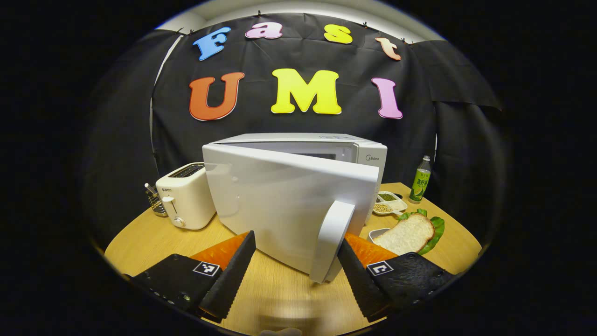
**How far off is the white toaster at (187, 195) from whoever took this picture? Reply in plain English.**
Approximately 0.268m.

**Quick one: depth of the white microwave at (326, 150)? Reply in plain English.**
0.300m, roughly.

**From the camera's viewpoint, is the spot at (331, 143) closer in than the green-labelled bottle at (421, 179)? (Y/N)**
Y

